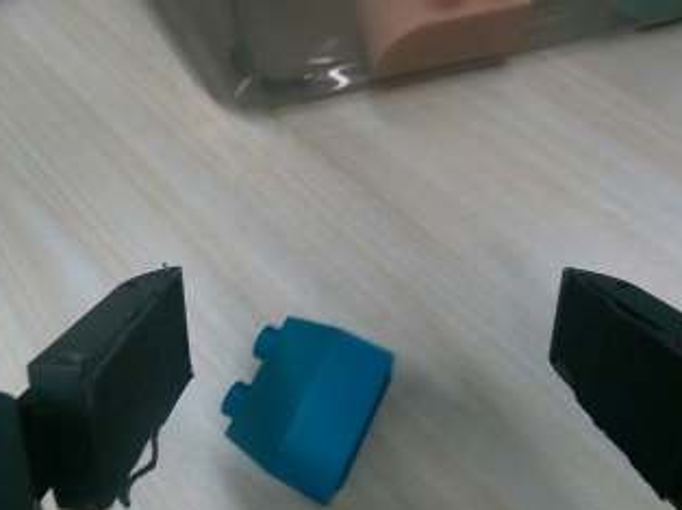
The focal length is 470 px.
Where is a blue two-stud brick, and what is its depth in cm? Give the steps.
Position in the image: (309, 404)
Edge pixels: (268, 472), (338, 330)
Apparent span = sqrt((338 - 268)**2 + (472 - 330)**2) = 158 px
Real span ~ 3.1 cm
Distance from the camera = focal length * real span / apparent span = 470 * 3.1 / 158 = 9.2 cm
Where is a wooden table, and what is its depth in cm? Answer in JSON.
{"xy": [522, 196], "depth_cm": 14.0}
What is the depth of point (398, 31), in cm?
13.7
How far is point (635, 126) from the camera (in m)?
0.145
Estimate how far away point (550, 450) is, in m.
0.115
